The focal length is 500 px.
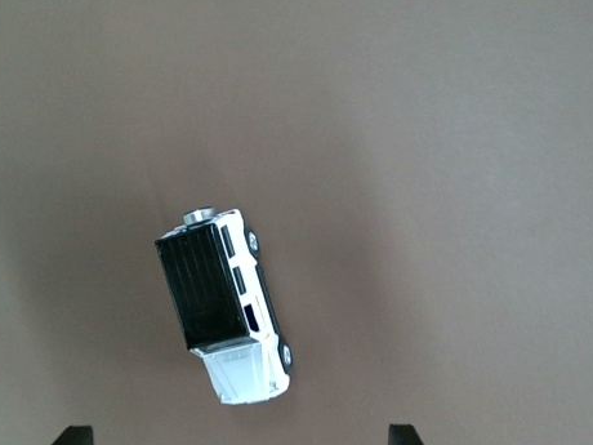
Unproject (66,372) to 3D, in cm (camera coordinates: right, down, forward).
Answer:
(-18.0, 11.7, 37.7)

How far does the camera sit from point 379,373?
33.0 centimetres

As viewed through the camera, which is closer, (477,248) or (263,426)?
(477,248)

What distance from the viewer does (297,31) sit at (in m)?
0.327

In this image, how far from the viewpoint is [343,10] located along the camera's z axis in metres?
0.320

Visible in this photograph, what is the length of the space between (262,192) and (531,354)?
7.81 inches

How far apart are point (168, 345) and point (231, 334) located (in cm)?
8.4

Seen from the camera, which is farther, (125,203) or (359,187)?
(125,203)

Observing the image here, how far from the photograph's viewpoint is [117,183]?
358 millimetres

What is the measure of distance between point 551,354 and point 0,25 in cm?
44.5

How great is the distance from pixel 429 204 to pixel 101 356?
0.264 meters

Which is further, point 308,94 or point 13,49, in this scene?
point 13,49

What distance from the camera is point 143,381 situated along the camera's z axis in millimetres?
365

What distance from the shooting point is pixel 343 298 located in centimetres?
33.2

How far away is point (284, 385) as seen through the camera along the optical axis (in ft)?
1.056

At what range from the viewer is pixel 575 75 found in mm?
297

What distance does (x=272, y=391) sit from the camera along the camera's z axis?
12.52 inches

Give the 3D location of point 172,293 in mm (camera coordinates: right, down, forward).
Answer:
(-77, 44, 305)

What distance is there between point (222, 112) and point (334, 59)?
0.081 meters

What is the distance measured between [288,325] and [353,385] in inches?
2.33

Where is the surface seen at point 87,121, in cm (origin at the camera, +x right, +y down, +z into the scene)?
(-15.3, -7.3, 36.0)
